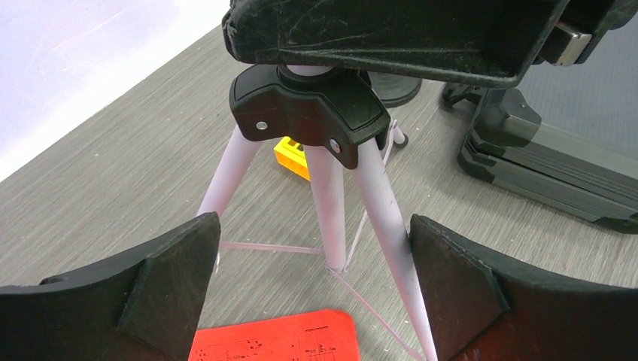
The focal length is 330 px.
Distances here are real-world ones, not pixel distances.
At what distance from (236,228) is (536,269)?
1.133 feet

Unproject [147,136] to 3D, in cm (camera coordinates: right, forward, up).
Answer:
(-24.9, 47.1, 6.5)

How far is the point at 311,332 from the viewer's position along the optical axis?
325 millimetres

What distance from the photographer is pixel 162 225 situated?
0.399 metres

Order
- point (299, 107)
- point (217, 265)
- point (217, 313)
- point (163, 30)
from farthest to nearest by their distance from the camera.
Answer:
point (163, 30) → point (217, 265) → point (217, 313) → point (299, 107)

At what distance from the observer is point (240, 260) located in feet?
1.217

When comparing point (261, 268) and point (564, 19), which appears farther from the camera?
point (261, 268)

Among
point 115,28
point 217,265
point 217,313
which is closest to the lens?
point 217,313

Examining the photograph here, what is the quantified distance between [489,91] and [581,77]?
92 millimetres

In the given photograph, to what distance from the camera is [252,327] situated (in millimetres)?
332

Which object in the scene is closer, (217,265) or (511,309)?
(511,309)

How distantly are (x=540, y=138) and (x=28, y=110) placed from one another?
633 mm

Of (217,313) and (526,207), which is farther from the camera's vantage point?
(526,207)

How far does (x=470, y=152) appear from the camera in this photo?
361 millimetres

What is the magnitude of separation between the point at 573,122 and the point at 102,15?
0.603 meters

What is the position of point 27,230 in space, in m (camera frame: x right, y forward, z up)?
(-0.368, 0.406, -0.062)

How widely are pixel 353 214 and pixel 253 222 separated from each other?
0.394 ft

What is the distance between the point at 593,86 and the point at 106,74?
0.644 meters

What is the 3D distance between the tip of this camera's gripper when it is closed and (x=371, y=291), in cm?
22.7

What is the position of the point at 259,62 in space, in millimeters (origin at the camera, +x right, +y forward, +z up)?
(-16, 86, 32)

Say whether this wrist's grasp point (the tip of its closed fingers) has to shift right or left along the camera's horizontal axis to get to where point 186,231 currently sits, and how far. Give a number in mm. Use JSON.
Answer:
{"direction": "left", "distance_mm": 45}

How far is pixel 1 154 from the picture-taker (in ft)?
1.464

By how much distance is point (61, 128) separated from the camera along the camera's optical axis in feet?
1.587

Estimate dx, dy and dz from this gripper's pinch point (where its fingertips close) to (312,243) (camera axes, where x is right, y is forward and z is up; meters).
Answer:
(-0.004, 0.227, -0.053)

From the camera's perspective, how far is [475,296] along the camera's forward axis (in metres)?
0.089

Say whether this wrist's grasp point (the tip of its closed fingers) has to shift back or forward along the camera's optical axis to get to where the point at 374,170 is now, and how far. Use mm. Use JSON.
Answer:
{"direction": "back", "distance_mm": 22}

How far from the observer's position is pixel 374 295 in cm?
34.3
